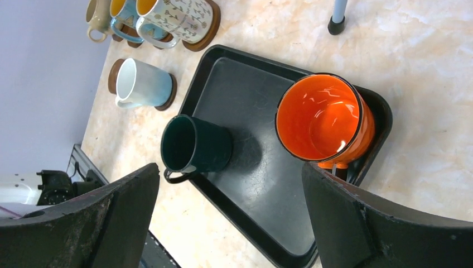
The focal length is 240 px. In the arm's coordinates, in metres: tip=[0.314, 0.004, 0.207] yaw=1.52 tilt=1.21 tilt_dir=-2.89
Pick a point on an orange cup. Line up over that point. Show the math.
Orange cup: at (324, 115)
Spot straight below the gripper: (330, 181)
Error right in the picture ≈ 0.004 m
Error up in the picture ≈ 0.082 m
Picture right, in the arm's axes = (cos(yaw), sin(yaw)) = (cos(1.52), sin(1.52)) = (0.051, 0.999)
Picture up, in the arm's axes = (-sin(yaw), cos(yaw)) = (-0.999, 0.051)
Move = error right × picture right + error up × picture up = 0.004 × (0.051, 0.999) + 0.082 × (-0.999, 0.051) = (-0.082, 0.008) m
New position = tip + move = (0.314, 0.004) + (-0.082, 0.008) = (0.232, 0.012) m
Length of the move = √((-0.082)² + 0.008²) = 0.082 m
Lined up to begin with (within 0.02 m)? 0.082 ≥ 0.02, so no
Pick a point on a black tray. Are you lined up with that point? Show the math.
Black tray: at (240, 83)
Spot straight below the gripper: (330, 181)
Error right in the picture ≈ -0.136 m
Error up in the picture ≈ 0.171 m
Picture right, in the arm's axes = (cos(yaw), sin(yaw)) = (cos(1.52), sin(1.52)) = (0.051, 0.999)
Picture up, in the arm's axes = (-sin(yaw), cos(yaw)) = (-0.999, 0.051)
Move = error right × picture right + error up × picture up = -0.136 × (0.051, 0.999) + 0.171 × (-0.999, 0.051) = (-0.178, -0.127) m
New position = tip + move = (0.314, 0.004) + (-0.178, -0.127) = (0.136, -0.123) m
Length of the move = √((-0.178)² + (-0.127)²) = 0.219 m
Lined up (within 0.02 m)? 0.219 ≥ 0.02, so no
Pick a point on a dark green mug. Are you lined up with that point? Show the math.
Dark green mug: at (209, 142)
Spot straight below the gripper: (330, 181)
Error right in the picture ≈ -0.153 m
Error up in the picture ≈ 0.059 m
Picture right, in the arm's axes = (cos(yaw), sin(yaw)) = (cos(1.52), sin(1.52)) = (0.051, 0.999)
Picture up, in the arm's axes = (-sin(yaw), cos(yaw)) = (-0.999, 0.051)
Move = error right × picture right + error up × picture up = -0.153 × (0.051, 0.999) + 0.059 × (-0.999, 0.051) = (-0.067, -0.150) m
New position = tip + move = (0.314, 0.004) + (-0.067, -0.150) = (0.247, -0.146) m
Length of the move = √((-0.067)² + (-0.150)²) = 0.164 m
Lined up (within 0.02 m)? 0.164 ≥ 0.02, so no
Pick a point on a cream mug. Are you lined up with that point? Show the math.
Cream mug: at (183, 17)
Spot straight below the gripper: (330, 181)
Error right in the picture ≈ -0.206 m
Error up in the picture ≈ 0.292 m
Picture right, in the arm's axes = (cos(yaw), sin(yaw)) = (cos(1.52), sin(1.52)) = (0.051, 0.999)
Picture up, in the arm's axes = (-sin(yaw), cos(yaw)) = (-0.999, 0.051)
Move = error right × picture right + error up × picture up = -0.206 × (0.051, 0.999) + 0.292 × (-0.999, 0.051) = (-0.302, -0.191) m
New position = tip + move = (0.314, 0.004) + (-0.302, -0.191) = (0.012, -0.187) m
Length of the move = √((-0.302)² + (-0.191)²) = 0.357 m
Lined up (within 0.02 m)? 0.357 ≥ 0.02, so no
